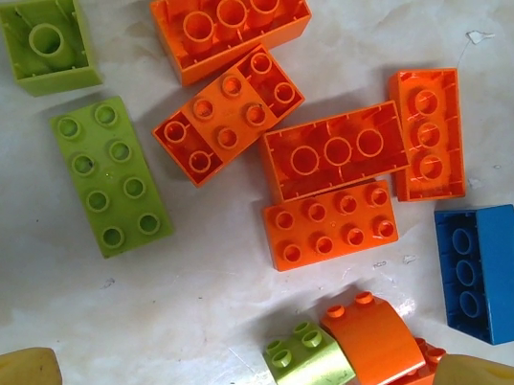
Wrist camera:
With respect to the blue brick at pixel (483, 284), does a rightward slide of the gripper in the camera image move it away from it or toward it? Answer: toward it
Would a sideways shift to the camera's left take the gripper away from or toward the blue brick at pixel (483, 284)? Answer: away from
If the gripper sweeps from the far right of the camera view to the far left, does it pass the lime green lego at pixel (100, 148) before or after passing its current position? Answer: after
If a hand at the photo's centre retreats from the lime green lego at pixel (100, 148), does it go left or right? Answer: right
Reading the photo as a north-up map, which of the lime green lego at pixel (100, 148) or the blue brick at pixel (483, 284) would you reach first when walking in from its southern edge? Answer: the blue brick
